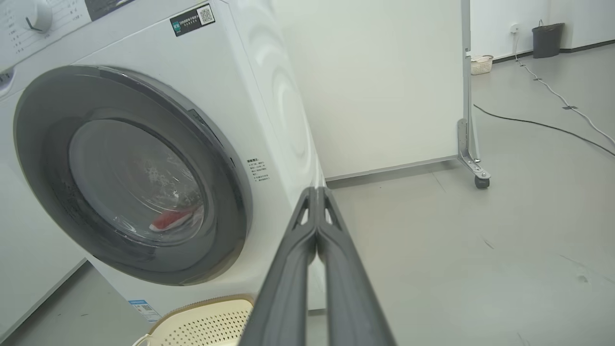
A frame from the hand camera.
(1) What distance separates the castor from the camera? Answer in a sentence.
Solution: I'd estimate 82.4 cm.
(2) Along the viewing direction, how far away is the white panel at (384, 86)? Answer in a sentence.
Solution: Its depth is about 84.1 cm.
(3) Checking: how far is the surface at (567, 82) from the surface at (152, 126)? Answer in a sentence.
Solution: The distance is about 229.7 cm.
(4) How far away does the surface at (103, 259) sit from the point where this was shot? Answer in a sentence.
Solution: It's 52.1 cm away.
